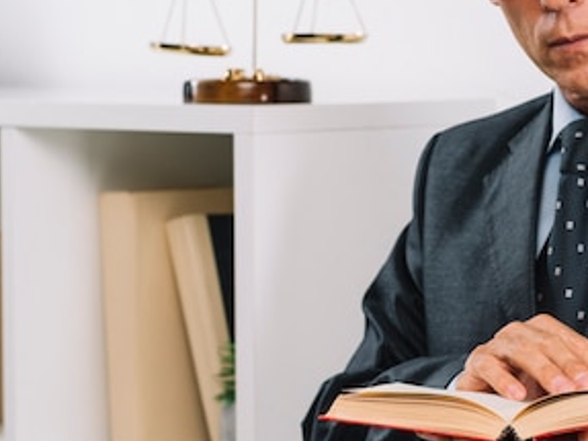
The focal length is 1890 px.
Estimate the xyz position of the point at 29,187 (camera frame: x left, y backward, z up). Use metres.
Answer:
(0.33, -2.39, 0.04)

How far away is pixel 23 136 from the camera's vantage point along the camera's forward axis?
2.39m

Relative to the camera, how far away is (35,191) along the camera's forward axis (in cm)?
240

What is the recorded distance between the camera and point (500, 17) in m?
2.42

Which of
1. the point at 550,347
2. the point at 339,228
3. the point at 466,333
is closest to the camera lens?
the point at 550,347

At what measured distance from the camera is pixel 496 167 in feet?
6.44

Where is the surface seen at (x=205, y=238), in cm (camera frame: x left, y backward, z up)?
(11, -237, -2)

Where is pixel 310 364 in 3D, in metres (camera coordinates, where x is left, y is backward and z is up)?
(-0.02, -2.22, -0.17)

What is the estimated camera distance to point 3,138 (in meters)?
2.40

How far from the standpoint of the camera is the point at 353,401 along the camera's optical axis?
5.31 ft

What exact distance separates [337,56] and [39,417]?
0.63 meters

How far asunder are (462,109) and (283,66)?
361mm

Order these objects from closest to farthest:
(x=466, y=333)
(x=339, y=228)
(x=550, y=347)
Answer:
(x=550, y=347) → (x=466, y=333) → (x=339, y=228)

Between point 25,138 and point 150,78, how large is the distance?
0.43m

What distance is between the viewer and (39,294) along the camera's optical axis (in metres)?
2.42

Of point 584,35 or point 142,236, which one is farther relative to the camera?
point 142,236

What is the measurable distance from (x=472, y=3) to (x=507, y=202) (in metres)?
0.62

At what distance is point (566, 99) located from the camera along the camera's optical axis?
1849mm

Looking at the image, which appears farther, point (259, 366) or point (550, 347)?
point (259, 366)

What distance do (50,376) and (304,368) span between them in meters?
0.39

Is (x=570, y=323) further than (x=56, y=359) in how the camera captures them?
No

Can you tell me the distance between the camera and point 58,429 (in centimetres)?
244

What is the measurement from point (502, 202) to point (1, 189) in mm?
942
